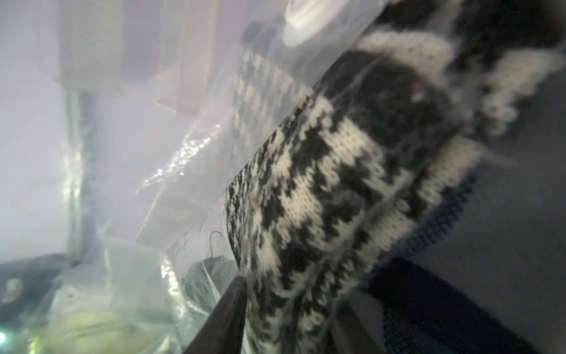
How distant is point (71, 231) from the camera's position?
521 millimetres

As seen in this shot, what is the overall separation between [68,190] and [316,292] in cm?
67.3

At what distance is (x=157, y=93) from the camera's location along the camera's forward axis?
1.647 ft

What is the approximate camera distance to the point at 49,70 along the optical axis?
0.403 metres

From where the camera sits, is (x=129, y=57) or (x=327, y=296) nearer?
(x=327, y=296)

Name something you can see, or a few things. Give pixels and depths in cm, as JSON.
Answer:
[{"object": "scarf", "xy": [321, 183], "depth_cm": 6.2}]

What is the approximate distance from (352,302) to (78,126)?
0.638m

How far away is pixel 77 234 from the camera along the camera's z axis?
0.527 metres

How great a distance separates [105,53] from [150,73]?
9.2 centimetres

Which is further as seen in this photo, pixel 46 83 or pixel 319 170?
pixel 46 83

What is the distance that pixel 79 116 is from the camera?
0.453m

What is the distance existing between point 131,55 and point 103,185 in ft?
1.044

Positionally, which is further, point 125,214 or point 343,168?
point 125,214

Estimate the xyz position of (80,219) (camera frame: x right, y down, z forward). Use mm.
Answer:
(-522, 113, 521)

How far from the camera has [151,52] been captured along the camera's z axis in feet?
1.552

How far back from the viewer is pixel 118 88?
1.513ft

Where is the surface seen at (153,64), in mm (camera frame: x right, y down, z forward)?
(-307, -249, 484)

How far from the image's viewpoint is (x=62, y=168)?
18.65 inches
